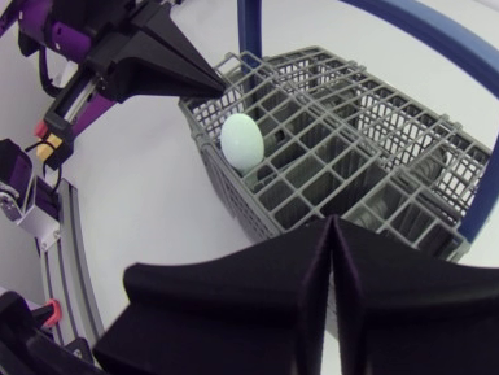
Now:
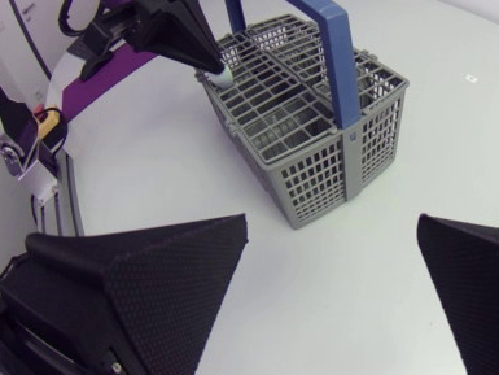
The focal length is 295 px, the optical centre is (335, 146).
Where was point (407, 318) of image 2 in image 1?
out of view
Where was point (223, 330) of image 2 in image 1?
out of view
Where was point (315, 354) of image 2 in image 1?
out of view
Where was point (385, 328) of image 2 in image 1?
out of view
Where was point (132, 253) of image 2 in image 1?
on the gripper
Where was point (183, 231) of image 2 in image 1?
on the gripper
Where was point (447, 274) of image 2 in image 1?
on the gripper
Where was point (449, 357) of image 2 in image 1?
out of view
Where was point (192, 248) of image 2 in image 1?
on the gripper
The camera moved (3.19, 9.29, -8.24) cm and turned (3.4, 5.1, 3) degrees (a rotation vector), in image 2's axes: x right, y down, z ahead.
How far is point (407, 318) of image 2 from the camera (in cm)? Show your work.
Match in image 1: out of view, so can't triangulate
Depth by eye ≈ 23.0 cm
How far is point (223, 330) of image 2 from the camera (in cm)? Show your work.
Match in image 1: out of view, so can't triangulate
Depth by eye ≈ 22.9 cm
